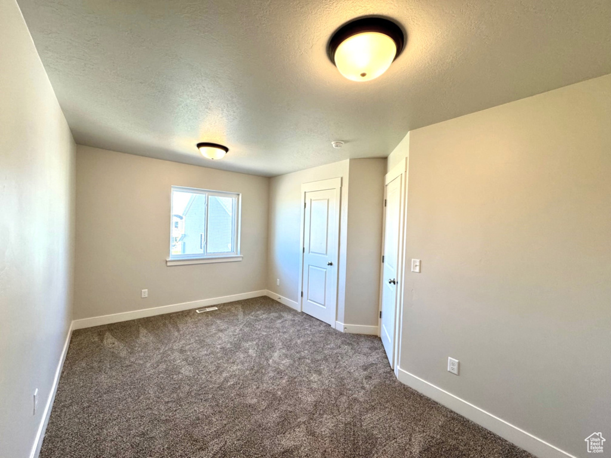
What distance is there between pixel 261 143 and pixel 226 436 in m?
2.62

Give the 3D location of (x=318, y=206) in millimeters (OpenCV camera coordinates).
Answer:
(198, -346, 3777)

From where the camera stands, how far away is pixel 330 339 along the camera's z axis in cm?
311

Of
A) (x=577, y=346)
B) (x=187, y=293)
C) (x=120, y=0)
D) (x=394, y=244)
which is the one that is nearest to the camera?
(x=120, y=0)

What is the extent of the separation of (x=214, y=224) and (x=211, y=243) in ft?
1.11

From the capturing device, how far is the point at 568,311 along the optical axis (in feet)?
4.89

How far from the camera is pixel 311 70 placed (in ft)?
4.70

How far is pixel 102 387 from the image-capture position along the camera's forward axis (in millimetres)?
2076

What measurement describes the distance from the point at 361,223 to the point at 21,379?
122 inches

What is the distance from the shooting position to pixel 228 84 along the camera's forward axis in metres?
1.61

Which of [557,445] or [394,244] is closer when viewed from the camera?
[557,445]

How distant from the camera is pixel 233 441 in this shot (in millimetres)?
1610

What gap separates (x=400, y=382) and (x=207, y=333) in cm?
232

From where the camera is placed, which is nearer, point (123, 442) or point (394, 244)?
point (123, 442)

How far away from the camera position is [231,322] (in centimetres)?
351

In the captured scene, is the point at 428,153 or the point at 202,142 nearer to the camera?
the point at 428,153

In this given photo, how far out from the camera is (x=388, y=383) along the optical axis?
2.26m

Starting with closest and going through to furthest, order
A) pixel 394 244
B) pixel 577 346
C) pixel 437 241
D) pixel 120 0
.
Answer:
pixel 120 0 → pixel 577 346 → pixel 437 241 → pixel 394 244

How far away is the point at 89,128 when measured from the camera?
2.48 meters

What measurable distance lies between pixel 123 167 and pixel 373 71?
357cm

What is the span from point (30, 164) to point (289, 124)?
1726 millimetres

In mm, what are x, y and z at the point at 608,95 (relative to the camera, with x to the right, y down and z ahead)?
(1710, -755, 1376)

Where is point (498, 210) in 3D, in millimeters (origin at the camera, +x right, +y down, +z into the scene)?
(1387, -131, 1755)
